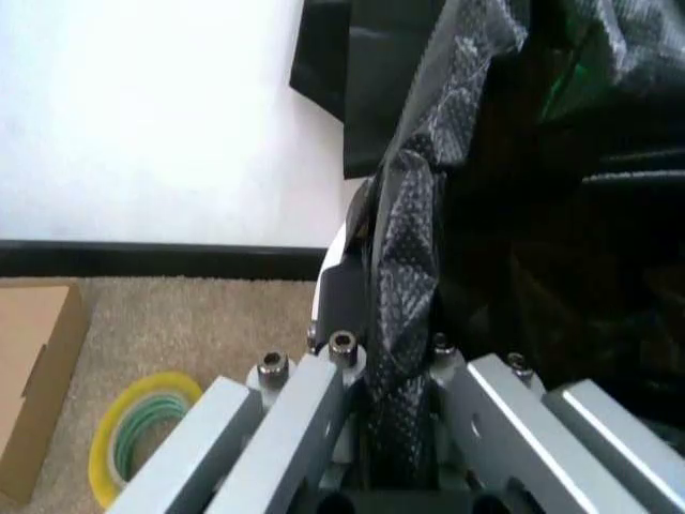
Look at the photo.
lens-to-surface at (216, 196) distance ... 485 millimeters
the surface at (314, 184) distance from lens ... 492 millimeters
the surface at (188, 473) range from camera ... 64 millimeters
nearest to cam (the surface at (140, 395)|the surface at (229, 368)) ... The surface at (140, 395)
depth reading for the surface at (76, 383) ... 441 millimeters
